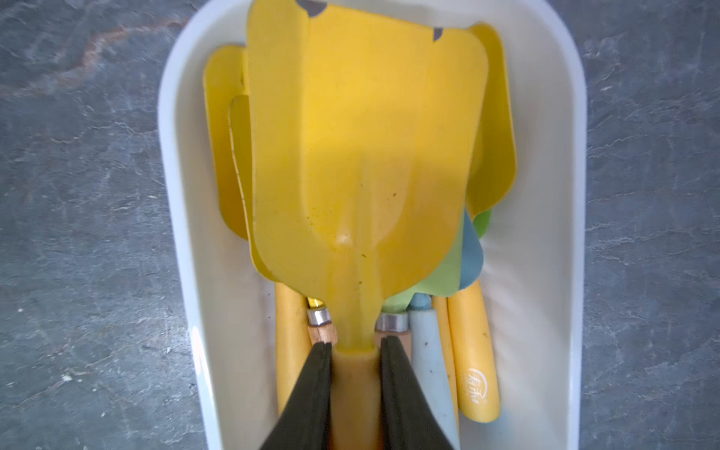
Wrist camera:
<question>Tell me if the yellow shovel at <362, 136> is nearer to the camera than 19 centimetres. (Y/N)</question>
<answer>Y</answer>
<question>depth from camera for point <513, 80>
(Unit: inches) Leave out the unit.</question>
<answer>4.6</answer>
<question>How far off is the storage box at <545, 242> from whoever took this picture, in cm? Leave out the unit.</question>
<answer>12.1</answer>
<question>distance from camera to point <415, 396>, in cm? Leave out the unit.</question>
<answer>7.0</answer>
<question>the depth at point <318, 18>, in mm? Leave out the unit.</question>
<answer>83</answer>
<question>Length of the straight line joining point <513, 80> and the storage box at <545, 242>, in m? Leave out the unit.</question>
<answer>0.073</answer>
